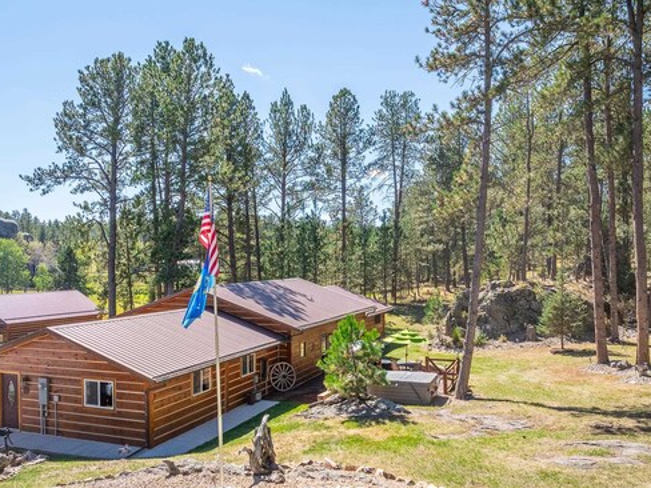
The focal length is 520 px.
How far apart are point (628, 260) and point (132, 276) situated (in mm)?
35261

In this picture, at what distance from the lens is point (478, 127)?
1775 cm

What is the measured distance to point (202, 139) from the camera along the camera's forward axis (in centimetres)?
3156

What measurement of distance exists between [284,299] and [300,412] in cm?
926

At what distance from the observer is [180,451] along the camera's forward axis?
43.7 ft

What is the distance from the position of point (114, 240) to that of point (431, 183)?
24.5 meters

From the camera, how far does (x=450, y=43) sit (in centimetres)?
1696

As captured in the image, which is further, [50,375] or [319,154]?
[319,154]

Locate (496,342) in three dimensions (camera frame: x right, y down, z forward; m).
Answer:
(8.98, 5.16, 26.93)

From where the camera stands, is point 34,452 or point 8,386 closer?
point 34,452

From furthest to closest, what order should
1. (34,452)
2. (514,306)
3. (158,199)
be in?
(158,199) > (514,306) > (34,452)

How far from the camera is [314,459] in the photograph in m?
11.3

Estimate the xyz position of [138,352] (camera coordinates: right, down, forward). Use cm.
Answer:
(-545, 317, 1484)

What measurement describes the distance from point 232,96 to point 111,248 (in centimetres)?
1240

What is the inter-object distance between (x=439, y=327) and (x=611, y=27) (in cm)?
1704

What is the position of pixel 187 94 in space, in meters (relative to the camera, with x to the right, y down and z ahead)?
(-8.18, -8.84, 31.05)

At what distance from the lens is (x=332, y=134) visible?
42.3m

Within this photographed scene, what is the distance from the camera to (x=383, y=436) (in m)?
13.0

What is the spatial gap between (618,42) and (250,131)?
24057 millimetres

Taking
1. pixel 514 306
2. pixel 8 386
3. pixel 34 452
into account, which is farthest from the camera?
pixel 514 306

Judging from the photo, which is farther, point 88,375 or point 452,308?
point 452,308

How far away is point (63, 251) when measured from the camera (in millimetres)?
62977

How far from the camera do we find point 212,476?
9.81 metres
